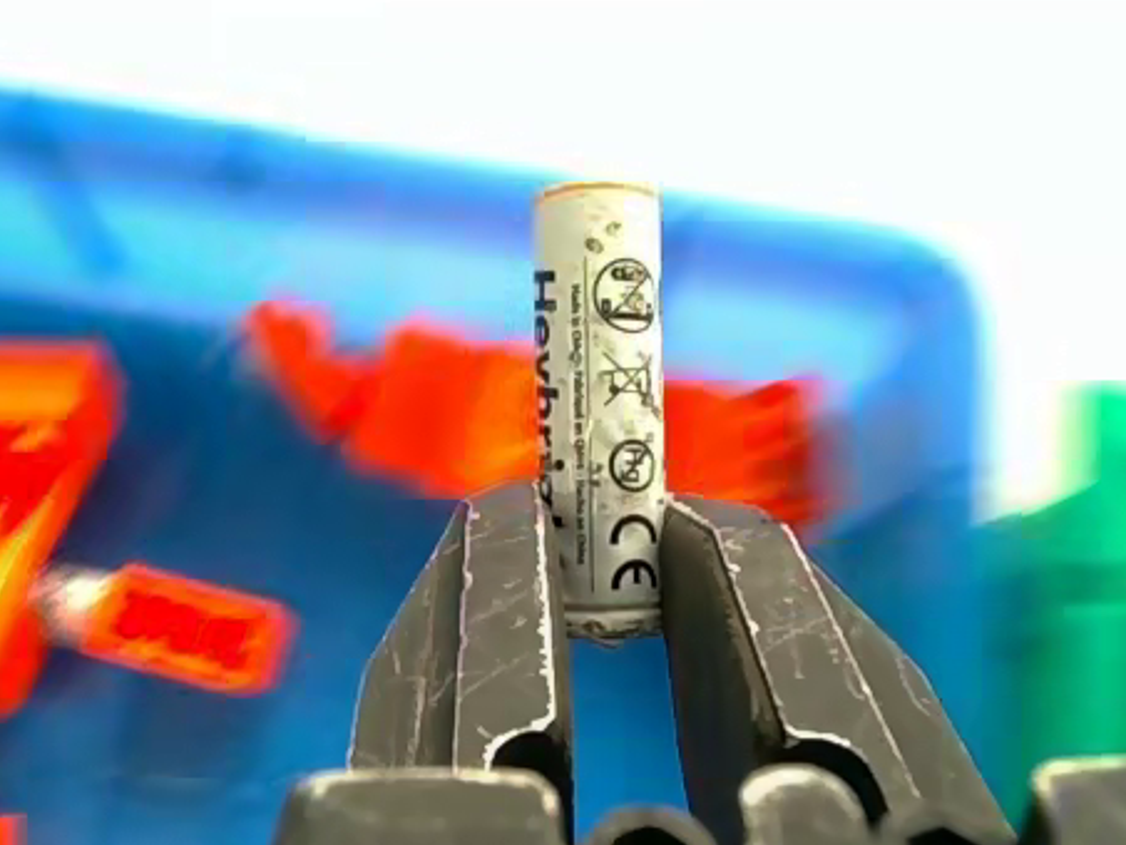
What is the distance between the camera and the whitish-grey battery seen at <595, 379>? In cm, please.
10.2cm.
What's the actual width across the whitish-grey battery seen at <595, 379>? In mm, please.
13mm.
